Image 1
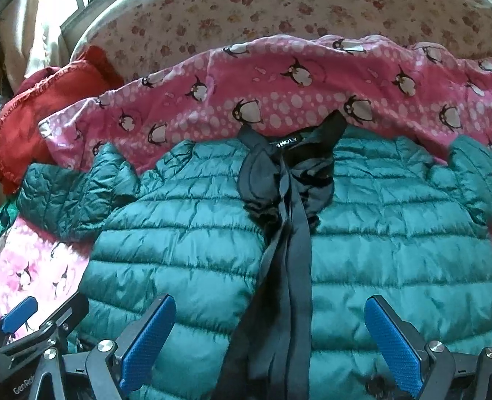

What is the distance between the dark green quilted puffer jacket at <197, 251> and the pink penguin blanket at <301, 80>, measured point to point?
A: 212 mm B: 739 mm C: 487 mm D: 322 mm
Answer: D
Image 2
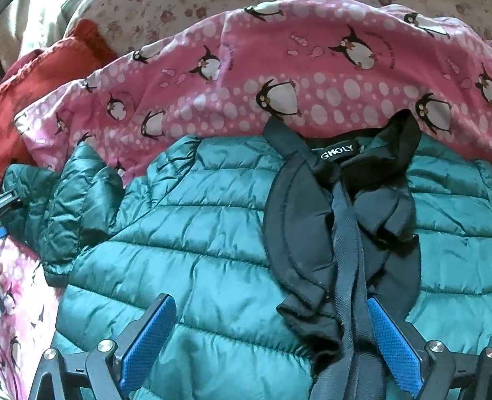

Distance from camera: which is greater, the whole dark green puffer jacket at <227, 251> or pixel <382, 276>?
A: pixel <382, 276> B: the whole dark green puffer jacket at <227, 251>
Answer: B
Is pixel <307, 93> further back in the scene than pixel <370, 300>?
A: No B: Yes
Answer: B
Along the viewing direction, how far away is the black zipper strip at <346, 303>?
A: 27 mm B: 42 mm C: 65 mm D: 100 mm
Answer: D
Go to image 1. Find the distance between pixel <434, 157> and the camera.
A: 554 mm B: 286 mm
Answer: B
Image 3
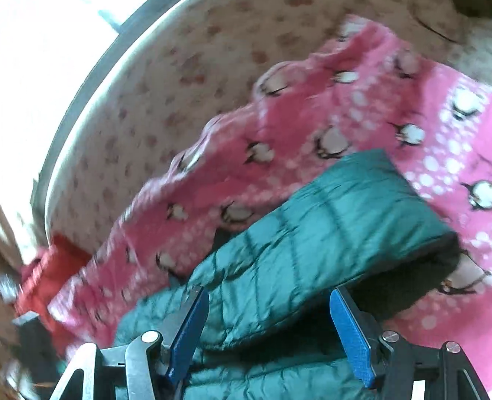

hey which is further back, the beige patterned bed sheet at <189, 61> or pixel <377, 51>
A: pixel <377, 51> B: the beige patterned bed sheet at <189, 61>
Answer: B
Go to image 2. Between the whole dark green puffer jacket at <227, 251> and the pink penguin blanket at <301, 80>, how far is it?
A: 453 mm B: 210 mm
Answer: B
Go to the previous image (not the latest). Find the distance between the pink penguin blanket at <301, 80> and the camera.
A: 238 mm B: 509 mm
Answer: A
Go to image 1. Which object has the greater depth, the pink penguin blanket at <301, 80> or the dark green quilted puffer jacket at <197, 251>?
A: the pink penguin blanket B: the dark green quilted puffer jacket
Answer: A
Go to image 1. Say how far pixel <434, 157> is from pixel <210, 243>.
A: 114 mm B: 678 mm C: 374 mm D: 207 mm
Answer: C
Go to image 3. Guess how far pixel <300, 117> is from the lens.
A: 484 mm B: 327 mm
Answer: B
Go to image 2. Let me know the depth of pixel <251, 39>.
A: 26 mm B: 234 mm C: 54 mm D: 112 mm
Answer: B
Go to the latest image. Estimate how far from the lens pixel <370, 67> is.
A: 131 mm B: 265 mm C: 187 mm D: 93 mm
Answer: B
